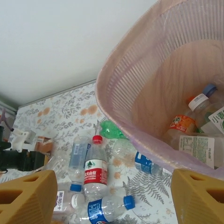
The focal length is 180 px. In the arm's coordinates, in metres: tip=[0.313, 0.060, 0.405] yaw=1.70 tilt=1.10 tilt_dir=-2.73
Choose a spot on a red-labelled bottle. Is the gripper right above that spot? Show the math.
Red-labelled bottle: pixel (96, 170)
Where the gripper would land: (204, 214)
Gap right in the image ≈ -0.234 m
Gap up in the image ≈ 0.108 m
Image right, in the arm's axes = (cos(yaw), sin(yaw)) = (cos(1.70), sin(1.70)) = (-0.129, 0.992)
Image up, in the arm's axes = (-sin(yaw), cos(yaw)) = (-0.992, -0.129)
Move = gap right × image right + gap up × image up = -0.234 × (-0.129, 0.992) + 0.108 × (-0.992, -0.129) = (-0.077, -0.246) m
New position = tip + move = (0.313, 0.060) + (-0.077, -0.246) = (0.236, -0.186) m
Distance to move = √((-0.077)² + (-0.246)²) = 0.258 m
Lined up (within 0.02 m)? 0.258 ≥ 0.02, so no
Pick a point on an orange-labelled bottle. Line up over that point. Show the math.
Orange-labelled bottle: pixel (183, 123)
Where the gripper would land: (204, 214)
Gap right in the image ≈ 0.006 m, after correcting for the viewing angle (in raw pixels, the point is left of the landing spot)
Gap up in the image ≈ 0.180 m
Image right, in the arm's axes = (cos(yaw), sin(yaw)) = (cos(1.70), sin(1.70)) = (-0.129, 0.992)
Image up, in the arm's axes = (-sin(yaw), cos(yaw)) = (-0.992, -0.129)
Move = gap right × image right + gap up × image up = 0.006 × (-0.129, 0.992) + 0.180 × (-0.992, -0.129) = (-0.179, -0.017) m
New position = tip + move = (0.313, 0.060) + (-0.179, -0.017) = (0.134, 0.043) m
Distance to move = √((-0.179)² + (-0.017)²) = 0.180 m
Lined up before moving (within 0.02 m)? 0.180 ≥ 0.02, so no
